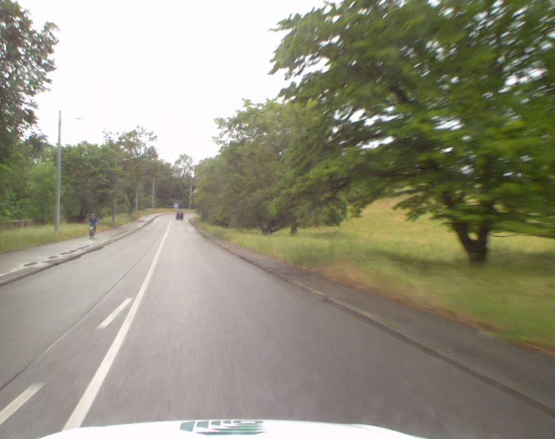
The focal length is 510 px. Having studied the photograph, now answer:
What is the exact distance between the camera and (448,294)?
353 inches

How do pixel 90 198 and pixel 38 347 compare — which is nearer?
pixel 38 347

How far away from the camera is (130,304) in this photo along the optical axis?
9922 mm

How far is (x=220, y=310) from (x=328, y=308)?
2016 millimetres

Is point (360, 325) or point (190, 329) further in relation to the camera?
point (360, 325)

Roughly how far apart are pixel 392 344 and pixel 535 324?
1849 millimetres

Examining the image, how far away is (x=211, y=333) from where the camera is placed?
23.9 ft

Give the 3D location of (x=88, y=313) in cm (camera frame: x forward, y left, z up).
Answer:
(863, 334, -162)

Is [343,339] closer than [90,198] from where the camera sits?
Yes

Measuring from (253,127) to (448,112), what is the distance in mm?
33695

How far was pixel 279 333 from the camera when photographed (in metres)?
7.35

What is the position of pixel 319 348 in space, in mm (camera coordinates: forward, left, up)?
(6481, -476, -1583)

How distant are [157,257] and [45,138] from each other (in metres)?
10.8

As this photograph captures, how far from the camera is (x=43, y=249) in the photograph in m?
24.5

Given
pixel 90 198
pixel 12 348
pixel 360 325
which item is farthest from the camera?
pixel 90 198

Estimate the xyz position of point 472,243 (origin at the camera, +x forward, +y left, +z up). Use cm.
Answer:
(1720, -603, -74)

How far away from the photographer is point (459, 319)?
8341mm

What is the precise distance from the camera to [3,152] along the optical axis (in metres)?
25.2

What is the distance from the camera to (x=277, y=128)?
4327 centimetres

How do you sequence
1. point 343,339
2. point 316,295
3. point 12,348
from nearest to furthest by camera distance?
1. point 12,348
2. point 343,339
3. point 316,295

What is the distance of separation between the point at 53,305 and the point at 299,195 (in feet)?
29.4

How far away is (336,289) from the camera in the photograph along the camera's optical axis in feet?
38.2

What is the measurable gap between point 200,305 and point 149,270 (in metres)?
7.67
